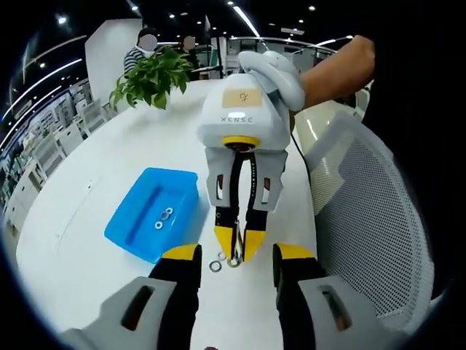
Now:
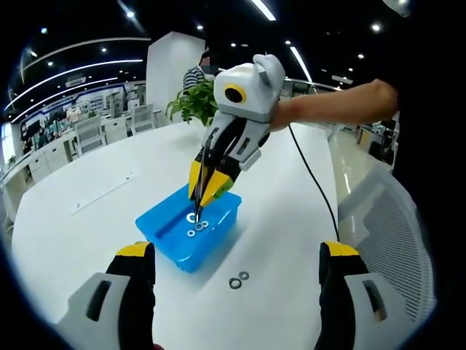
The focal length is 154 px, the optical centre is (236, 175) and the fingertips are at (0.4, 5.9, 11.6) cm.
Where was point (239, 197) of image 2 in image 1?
[195, 173]
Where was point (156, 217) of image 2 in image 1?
[122, 220]
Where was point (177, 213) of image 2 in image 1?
[141, 208]
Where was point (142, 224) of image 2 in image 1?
[111, 234]
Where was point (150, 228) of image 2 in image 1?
[120, 235]
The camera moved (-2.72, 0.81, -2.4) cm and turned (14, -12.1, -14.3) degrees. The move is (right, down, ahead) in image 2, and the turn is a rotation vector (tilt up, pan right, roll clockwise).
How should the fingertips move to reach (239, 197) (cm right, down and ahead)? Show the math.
In image 1: (195, 173)
Lens distortion: too large to triangulate
Depth: about 28.9 cm
Right of the camera = (x - centre x) * depth / focal length = (239 - 236) * 28.9 / 154 = 0.6 cm
Down from the camera = (y - centre y) * depth / focal length = (197 - 175) * 28.9 / 154 = 4.1 cm
Offset = (right, down, depth) - fingertips = (0.6, 4.1, 28.9) - (0.4, 5.9, 11.6) = (0.2, -1.8, 17.3) cm
Between the fingers? no
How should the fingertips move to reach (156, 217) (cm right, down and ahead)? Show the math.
In image 1: (122, 220)
Lens distortion: too large to triangulate
Depth: about 24.8 cm
Right of the camera: about -14.7 cm
Down from the camera: about 7.7 cm
Offset = (right, down, depth) - fingertips = (-14.7, 7.7, 24.8) - (0.4, 5.9, 11.6) = (-15.1, 1.8, 13.2) cm
Between the fingers? no
